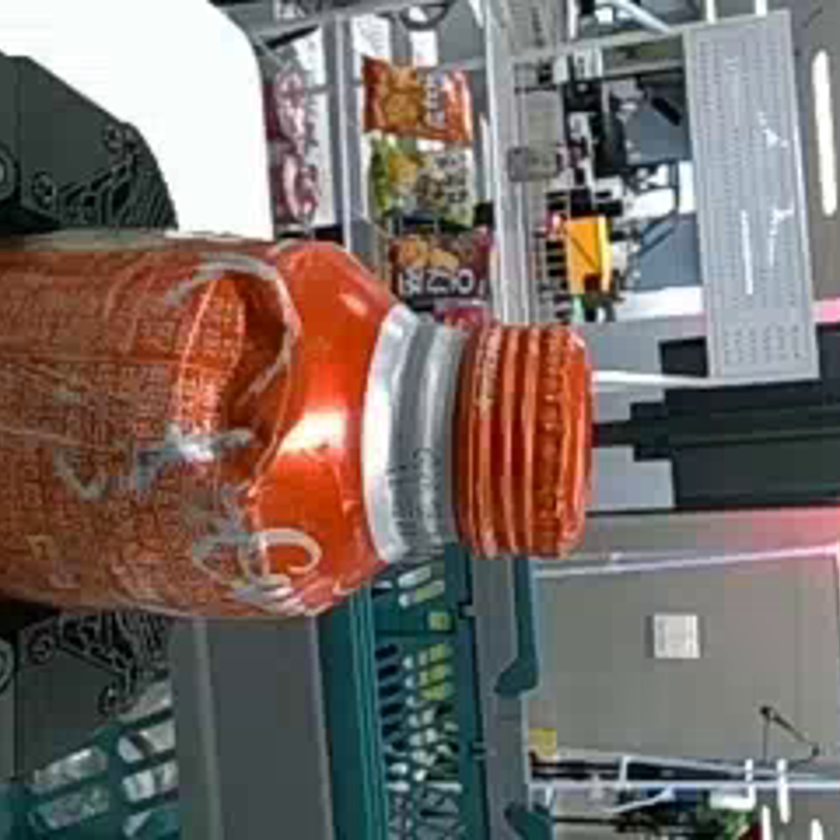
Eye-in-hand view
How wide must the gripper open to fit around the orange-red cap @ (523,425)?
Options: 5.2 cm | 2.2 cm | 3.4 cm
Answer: 2.2 cm
